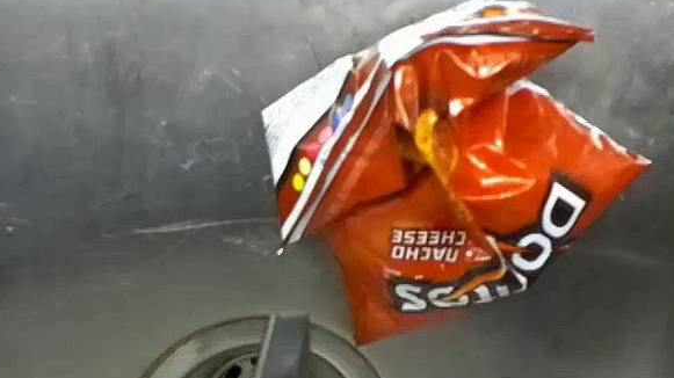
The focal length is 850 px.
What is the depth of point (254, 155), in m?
0.321
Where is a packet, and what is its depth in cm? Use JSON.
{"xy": [441, 167], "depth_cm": 26.8}
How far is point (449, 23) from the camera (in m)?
0.259
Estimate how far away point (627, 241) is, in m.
0.358
